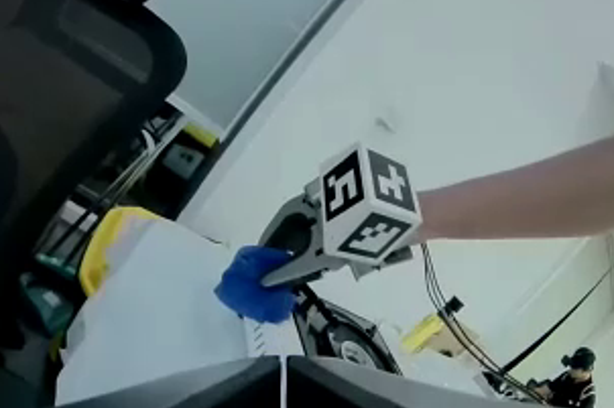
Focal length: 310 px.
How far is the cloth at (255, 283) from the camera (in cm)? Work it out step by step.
True size ≈ 9.0 cm
Endpoints: (255, 246), (255, 321)
Apparent size = 321 - 246 = 75 px
Depth = focal length × true size / apparent size = 310 × 9.0 / 75 = 37.2 cm
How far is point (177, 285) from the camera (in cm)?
40.0
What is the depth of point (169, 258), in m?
0.44
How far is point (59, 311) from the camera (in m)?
0.85
